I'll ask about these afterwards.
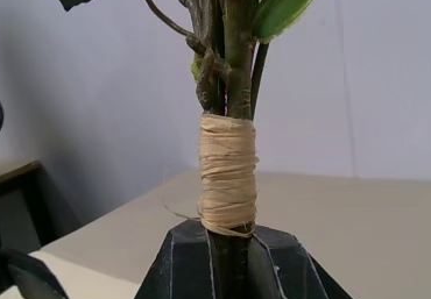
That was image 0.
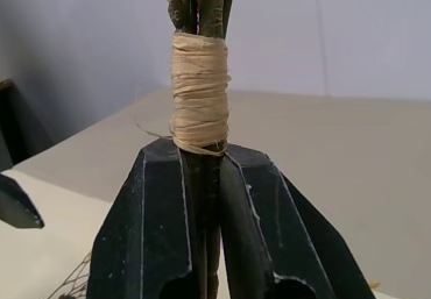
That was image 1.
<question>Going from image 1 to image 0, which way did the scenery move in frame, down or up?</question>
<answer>down</answer>
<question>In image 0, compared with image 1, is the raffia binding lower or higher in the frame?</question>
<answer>lower</answer>
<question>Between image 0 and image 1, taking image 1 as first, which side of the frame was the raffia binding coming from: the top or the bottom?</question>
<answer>the top</answer>
